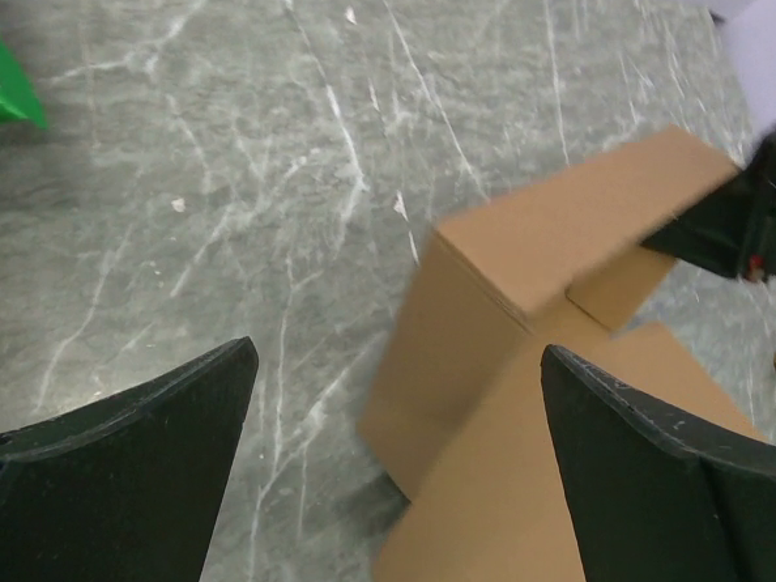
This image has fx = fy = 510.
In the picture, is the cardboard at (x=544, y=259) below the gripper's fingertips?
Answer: No.
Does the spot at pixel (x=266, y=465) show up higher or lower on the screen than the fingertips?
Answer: The spot at pixel (x=266, y=465) is lower in the picture.
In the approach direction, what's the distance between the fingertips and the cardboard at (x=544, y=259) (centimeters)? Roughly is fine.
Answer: Counting only the direction the gripper points, the cardboard at (x=544, y=259) is ahead of the jaw tips by 6 cm.
